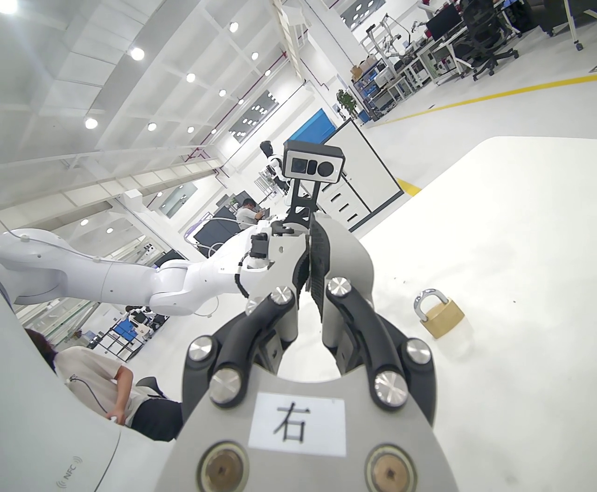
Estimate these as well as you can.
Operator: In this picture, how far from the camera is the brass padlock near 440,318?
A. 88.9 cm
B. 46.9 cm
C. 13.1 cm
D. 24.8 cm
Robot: D
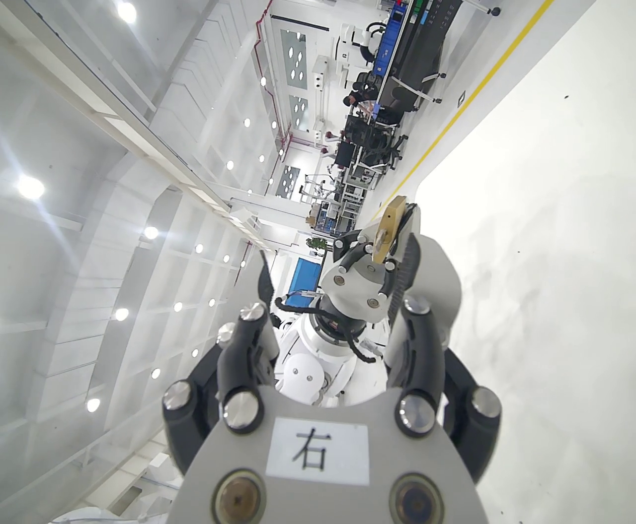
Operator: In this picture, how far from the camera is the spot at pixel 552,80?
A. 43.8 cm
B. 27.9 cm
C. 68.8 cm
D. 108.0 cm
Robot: B
